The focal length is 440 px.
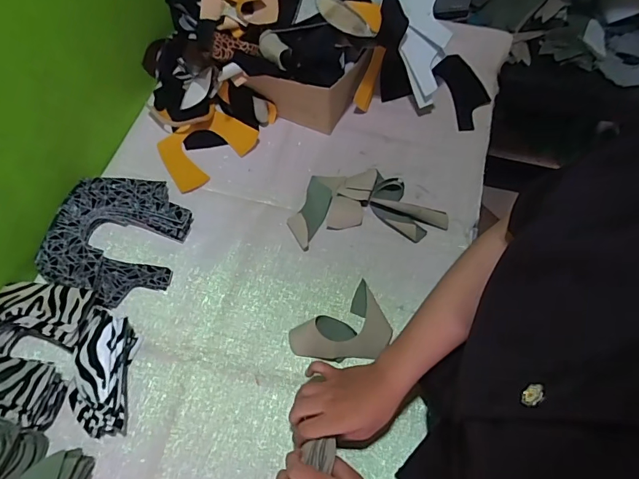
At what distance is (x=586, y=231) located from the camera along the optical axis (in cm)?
26.2

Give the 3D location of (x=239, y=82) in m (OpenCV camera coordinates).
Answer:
(-0.123, -0.243, 0.681)

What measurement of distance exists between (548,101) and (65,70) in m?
1.00

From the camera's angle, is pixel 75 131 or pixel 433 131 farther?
pixel 433 131

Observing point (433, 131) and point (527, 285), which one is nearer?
point (527, 285)

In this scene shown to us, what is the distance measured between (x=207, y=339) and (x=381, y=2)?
573 millimetres

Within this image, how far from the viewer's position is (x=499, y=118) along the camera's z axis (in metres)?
1.08

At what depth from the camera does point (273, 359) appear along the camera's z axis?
1.932 feet

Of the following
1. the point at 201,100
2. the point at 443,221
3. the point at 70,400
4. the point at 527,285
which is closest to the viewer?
the point at 527,285

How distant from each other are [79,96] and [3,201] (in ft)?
0.66

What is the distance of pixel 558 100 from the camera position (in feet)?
3.40

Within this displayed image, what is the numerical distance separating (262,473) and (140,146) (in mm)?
541

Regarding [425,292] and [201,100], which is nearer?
[425,292]

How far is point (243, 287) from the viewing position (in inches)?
24.89

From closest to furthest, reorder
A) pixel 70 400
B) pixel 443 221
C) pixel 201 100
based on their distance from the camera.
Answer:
1. pixel 70 400
2. pixel 443 221
3. pixel 201 100

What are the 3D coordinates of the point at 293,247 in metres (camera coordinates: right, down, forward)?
(-0.039, 0.013, 0.664)

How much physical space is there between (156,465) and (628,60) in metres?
1.25

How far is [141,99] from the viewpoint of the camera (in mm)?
786

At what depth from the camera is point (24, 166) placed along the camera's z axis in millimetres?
610

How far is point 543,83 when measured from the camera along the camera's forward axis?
1.03m

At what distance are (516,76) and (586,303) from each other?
3.092 feet

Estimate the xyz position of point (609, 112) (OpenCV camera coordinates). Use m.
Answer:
(0.676, -0.297, 1.025)

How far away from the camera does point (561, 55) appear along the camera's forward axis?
1.03 metres
